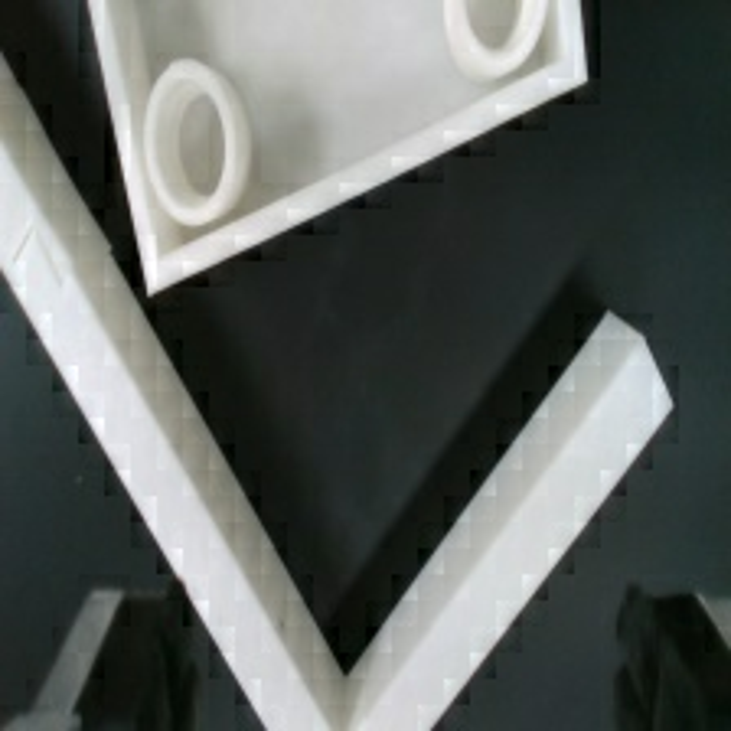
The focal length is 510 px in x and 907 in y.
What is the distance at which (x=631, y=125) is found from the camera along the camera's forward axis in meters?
0.210

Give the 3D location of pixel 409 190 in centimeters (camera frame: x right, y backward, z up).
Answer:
(1.6, -21.3, 3.9)

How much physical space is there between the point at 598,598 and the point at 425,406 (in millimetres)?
95

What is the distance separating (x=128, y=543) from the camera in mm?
233

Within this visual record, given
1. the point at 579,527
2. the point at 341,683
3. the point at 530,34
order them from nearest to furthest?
the point at 530,34 < the point at 579,527 < the point at 341,683

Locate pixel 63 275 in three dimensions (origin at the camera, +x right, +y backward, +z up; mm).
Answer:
(-114, -192, 18)

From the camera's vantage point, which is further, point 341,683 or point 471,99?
point 341,683

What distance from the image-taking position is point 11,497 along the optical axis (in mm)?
231

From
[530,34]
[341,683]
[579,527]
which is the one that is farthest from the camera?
[341,683]

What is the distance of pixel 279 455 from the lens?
0.228m

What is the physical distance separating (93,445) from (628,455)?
0.726 feet

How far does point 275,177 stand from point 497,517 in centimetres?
11.9

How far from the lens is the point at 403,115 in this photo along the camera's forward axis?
0.207m

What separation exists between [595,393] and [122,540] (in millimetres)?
204

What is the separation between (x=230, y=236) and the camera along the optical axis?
0.612ft

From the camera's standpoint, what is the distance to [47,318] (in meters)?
0.194

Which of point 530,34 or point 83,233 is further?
point 83,233

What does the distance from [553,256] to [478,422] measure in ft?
0.166

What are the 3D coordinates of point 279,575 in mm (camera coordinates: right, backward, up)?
(-41, -228, -54)

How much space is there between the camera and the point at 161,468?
20.2cm

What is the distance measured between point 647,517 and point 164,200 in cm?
21.5

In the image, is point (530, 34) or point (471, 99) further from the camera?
point (471, 99)

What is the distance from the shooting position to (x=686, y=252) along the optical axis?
21.7 centimetres
